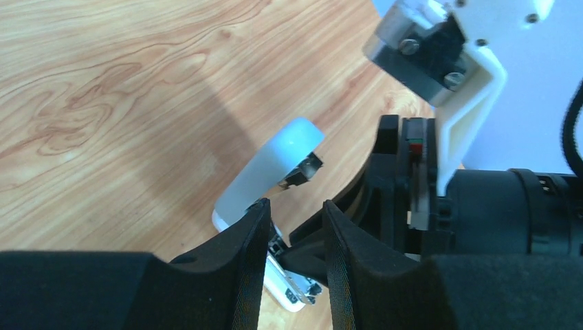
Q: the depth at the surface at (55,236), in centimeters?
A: around 15.6 cm
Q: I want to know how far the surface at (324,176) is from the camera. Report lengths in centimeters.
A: around 29.1 cm
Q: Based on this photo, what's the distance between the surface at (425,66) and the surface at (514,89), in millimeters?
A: around 436 mm
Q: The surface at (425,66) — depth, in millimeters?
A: around 111 mm
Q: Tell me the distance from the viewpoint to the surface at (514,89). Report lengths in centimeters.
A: around 43.8 cm
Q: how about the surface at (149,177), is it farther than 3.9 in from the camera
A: yes
